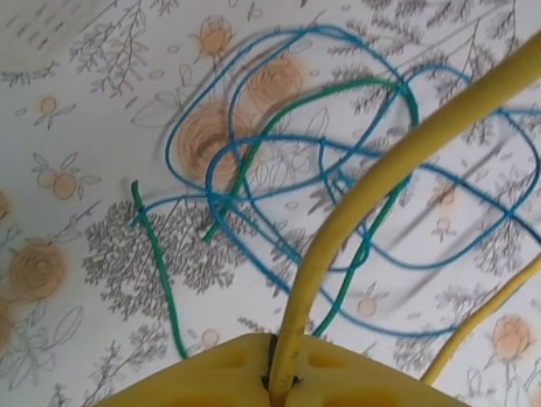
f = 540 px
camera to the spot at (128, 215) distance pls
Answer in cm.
25.8 cm
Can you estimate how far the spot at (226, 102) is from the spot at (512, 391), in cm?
18.6 cm
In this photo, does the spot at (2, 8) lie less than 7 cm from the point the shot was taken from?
No
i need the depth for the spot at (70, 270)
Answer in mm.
257 mm
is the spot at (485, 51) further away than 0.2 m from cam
Yes
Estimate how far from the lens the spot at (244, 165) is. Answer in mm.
254 mm
